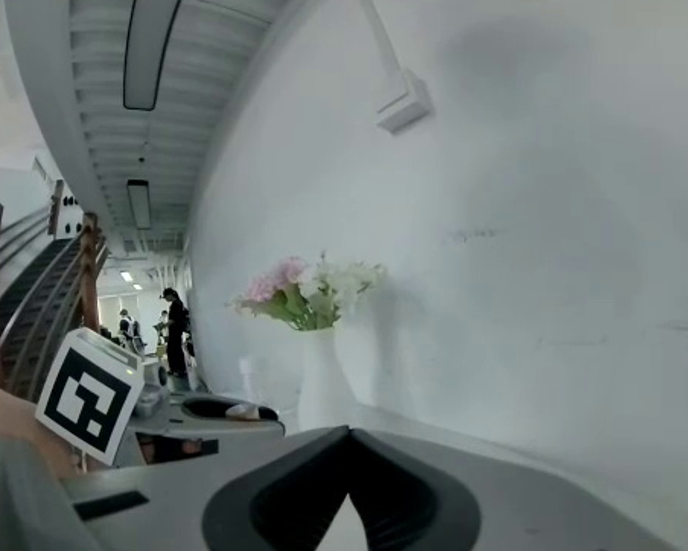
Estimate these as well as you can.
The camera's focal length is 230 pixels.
camera to point (x=408, y=356) distance pls
Tell me briefly. 0.385m.
camera to point (x=404, y=242) distance pls
Tell me briefly. 0.397m.
camera to point (x=154, y=314) distance pls
Tell me briefly. 4.644m.
camera to point (x=507, y=417) distance pls
Tell me briefly. 0.248m.
